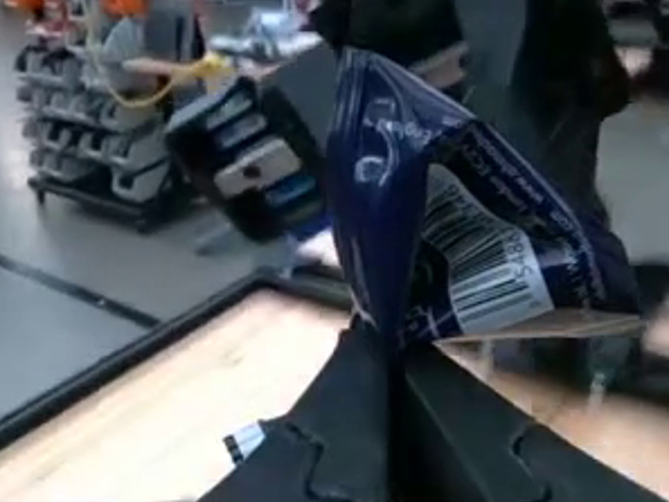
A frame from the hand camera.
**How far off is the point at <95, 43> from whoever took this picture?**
roughly 288.2 cm

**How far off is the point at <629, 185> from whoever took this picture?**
roughly 344.7 cm

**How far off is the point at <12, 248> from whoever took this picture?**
roughly 312.8 cm

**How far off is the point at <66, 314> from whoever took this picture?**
roughly 258.4 cm

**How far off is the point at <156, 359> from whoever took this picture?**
roughly 77.1 cm

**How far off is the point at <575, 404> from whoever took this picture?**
roughly 66.0 cm

